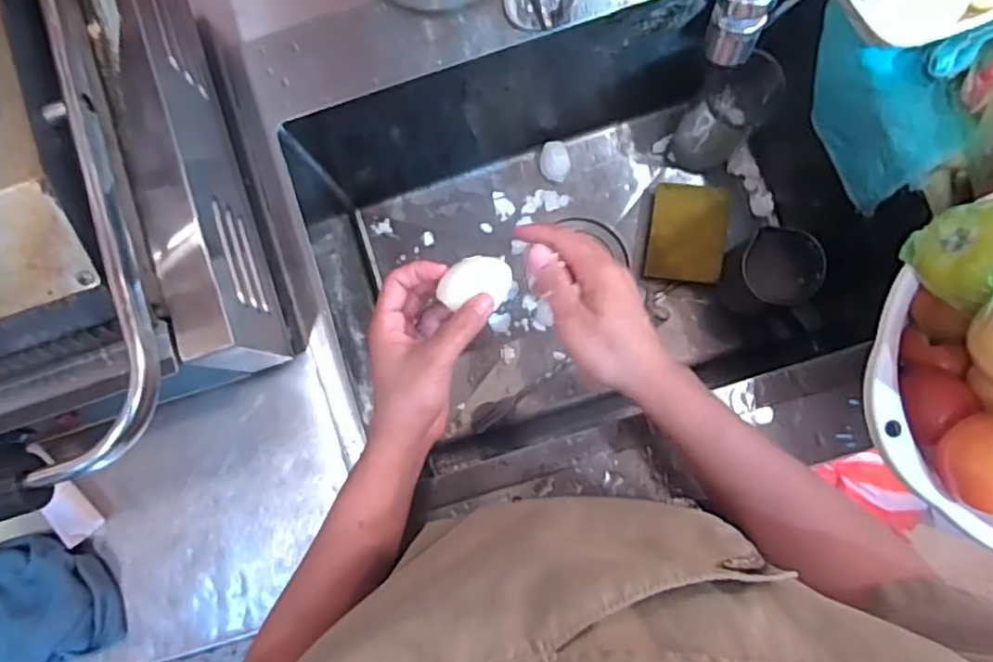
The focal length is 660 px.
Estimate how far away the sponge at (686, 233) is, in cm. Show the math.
Edges: (686, 183), (686, 284)
True span ≈ 10.5 cm
Apparent span = 284 - 183 = 101 px
Distance from the camera = focal length · true span / apparent span = 660 · 10.5 / 101 = 68.6 cm
